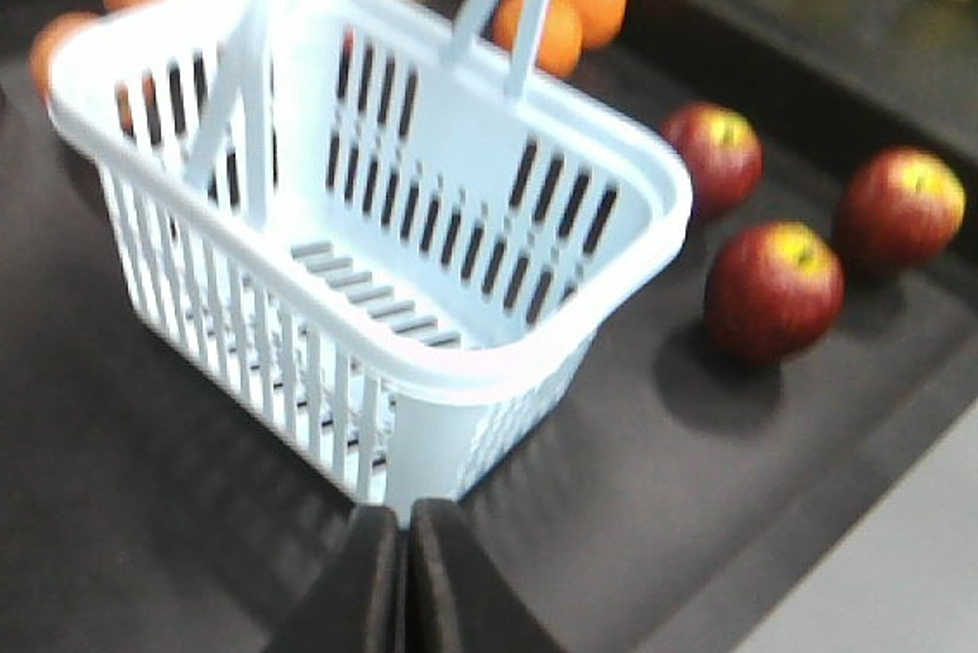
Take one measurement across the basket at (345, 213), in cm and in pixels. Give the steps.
Actual size ≈ 23.9 cm
Endpoints: (163, 335), (551, 77)
Apparent size = sqrt((551 - 163)^2 + (335 - 77)^2) = 466 px
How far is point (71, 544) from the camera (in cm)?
39.7
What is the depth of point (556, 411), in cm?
49.3
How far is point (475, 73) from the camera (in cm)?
44.4
